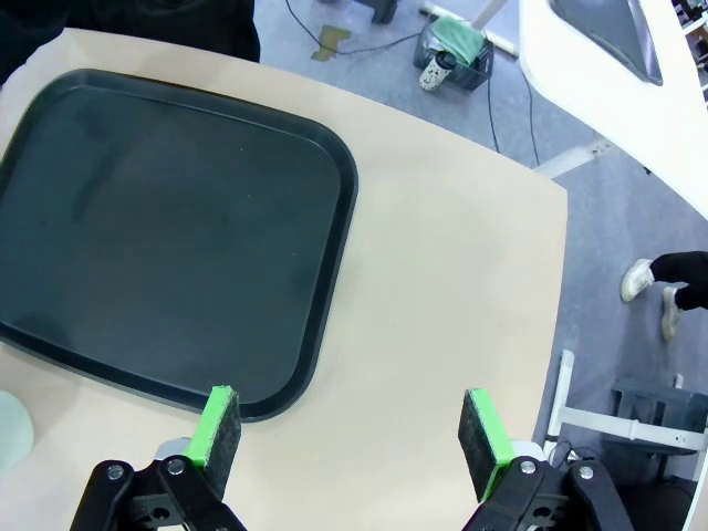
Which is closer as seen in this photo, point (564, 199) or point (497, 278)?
point (497, 278)

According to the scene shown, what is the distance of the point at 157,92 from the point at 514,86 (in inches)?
64.43

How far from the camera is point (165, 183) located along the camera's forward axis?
12.41 inches

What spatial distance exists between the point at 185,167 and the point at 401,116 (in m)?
0.218

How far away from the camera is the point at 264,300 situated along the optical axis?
1.070 ft

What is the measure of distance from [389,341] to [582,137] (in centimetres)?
177.5

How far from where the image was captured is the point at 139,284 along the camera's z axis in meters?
0.300

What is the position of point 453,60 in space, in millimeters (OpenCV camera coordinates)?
(352, -779, 1292)

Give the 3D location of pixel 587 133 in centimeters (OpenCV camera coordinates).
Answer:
(111.7, -67.7, 162.7)

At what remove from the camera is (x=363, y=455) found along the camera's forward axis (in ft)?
1.094

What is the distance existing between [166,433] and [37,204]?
0.784 feet

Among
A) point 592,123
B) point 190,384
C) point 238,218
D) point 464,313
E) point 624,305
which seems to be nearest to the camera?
point 190,384

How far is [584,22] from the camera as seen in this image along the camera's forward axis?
0.487 meters

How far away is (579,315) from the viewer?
1.433 m

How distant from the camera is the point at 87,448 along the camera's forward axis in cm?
27.0

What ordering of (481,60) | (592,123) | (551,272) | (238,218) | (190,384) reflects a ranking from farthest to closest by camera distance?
(481,60)
(592,123)
(551,272)
(238,218)
(190,384)

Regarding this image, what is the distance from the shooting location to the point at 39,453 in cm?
25.4

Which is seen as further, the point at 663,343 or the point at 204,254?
the point at 663,343

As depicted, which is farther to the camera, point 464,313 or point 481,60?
point 481,60

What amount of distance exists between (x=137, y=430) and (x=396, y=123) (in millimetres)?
377

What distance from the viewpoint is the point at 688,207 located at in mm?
1790

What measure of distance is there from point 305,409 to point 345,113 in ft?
0.916

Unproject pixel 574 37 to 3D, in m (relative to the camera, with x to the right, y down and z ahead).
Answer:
(0.355, -0.385, 0.502)
